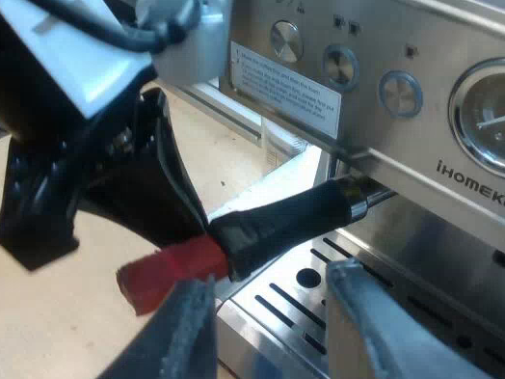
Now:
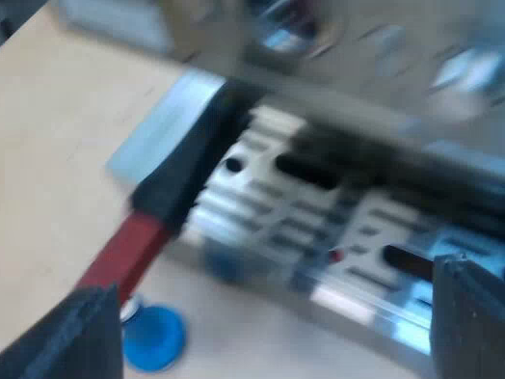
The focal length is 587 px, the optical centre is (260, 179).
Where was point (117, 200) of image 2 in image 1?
hidden
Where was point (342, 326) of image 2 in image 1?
out of view
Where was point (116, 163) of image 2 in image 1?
hidden
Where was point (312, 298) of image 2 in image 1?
out of view
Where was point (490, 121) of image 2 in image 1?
out of view
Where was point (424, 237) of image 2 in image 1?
out of view
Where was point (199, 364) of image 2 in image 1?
out of view
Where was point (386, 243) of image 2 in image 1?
out of view
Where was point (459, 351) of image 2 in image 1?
on the gripper
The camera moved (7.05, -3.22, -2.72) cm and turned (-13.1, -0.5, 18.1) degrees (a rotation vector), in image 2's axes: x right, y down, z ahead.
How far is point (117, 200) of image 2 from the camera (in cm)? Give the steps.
Match in image 1: hidden, so can't triangulate
Depth by eye ≈ 54.6 cm
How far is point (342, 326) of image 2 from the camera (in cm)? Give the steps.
Match in image 1: out of view, so can't triangulate
Depth by eye ≈ 40.9 cm
